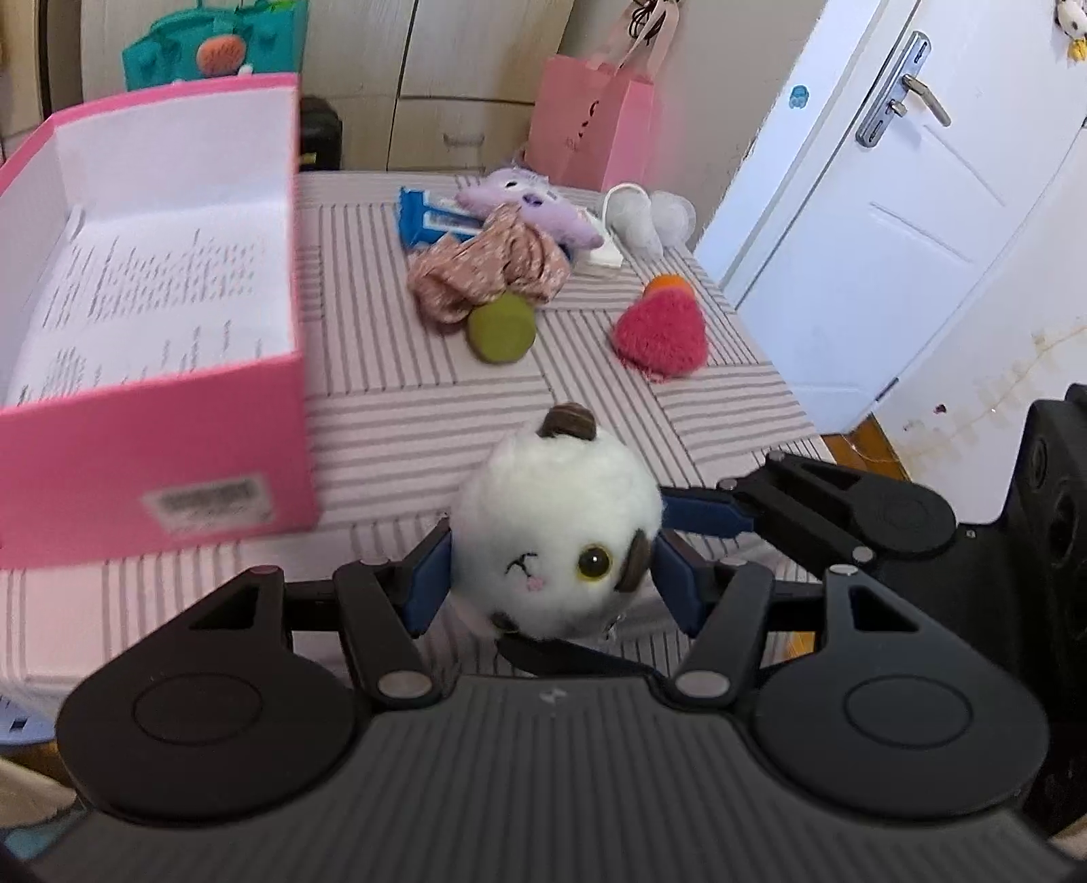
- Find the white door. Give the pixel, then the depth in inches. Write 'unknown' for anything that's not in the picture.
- (904, 225), 28.9 inches
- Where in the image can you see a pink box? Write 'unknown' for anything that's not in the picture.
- (157, 435)
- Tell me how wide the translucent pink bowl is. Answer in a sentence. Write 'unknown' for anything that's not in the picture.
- unknown
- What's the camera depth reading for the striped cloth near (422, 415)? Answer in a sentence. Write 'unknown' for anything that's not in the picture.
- The camera sees the striped cloth near (422, 415) at a depth of 10.3 inches.
